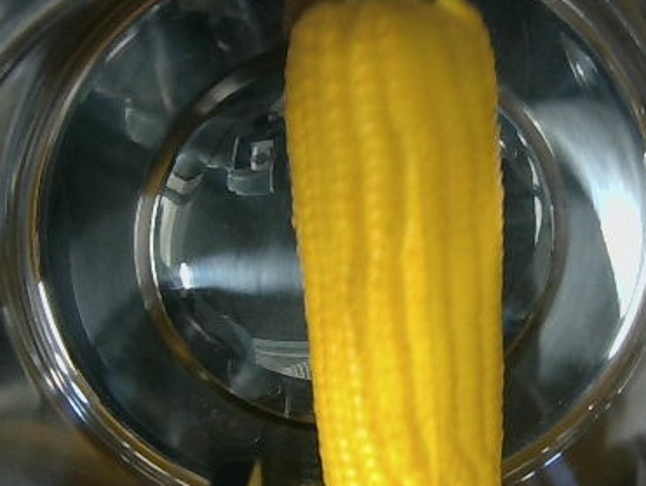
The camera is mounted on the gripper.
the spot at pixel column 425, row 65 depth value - 17 centimeters
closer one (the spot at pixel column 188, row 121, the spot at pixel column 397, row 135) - the spot at pixel column 397, row 135
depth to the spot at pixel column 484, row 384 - 20 centimeters
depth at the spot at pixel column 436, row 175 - 18 centimeters
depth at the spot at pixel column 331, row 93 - 18 centimeters
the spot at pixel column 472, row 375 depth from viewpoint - 19 centimeters
